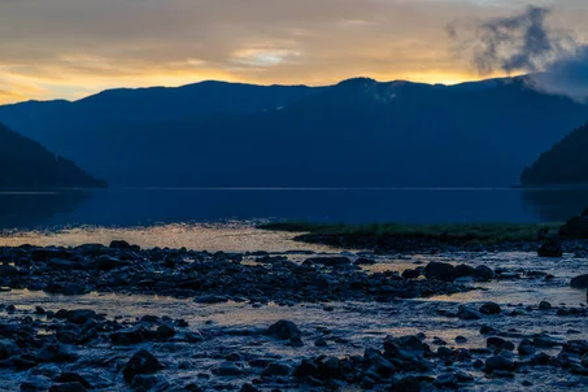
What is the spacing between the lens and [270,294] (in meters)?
31.8

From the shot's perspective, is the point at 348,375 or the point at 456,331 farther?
the point at 456,331

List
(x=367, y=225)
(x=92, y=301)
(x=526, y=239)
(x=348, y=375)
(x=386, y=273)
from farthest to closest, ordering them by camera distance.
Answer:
(x=367, y=225), (x=526, y=239), (x=386, y=273), (x=92, y=301), (x=348, y=375)

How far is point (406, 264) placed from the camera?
45464 mm

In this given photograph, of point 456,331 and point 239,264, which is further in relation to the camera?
point 239,264

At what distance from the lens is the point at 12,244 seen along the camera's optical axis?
198 ft

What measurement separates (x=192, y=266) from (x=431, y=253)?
18.8 meters

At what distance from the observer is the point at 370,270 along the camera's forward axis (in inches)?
1635

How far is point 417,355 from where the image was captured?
19.2m

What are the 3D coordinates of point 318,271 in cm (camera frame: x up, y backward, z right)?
(-402, -4003, 130)

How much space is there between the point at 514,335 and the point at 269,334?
715cm

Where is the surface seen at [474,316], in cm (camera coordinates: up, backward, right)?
(-400, -2528, 601)

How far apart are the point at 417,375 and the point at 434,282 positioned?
18.5m

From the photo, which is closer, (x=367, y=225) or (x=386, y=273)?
(x=386, y=273)

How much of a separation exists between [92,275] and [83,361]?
20.2 metres

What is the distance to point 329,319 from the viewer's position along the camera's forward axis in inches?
1001

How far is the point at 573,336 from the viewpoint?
21.7m

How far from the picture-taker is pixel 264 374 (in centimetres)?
1765

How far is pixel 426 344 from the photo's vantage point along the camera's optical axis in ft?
65.6

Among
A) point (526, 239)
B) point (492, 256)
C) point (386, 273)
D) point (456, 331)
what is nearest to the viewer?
point (456, 331)

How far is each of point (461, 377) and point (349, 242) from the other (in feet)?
155

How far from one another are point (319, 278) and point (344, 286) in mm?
1776

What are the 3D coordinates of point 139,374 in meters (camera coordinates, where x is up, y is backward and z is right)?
(-4.16, -17.66, -3.60)
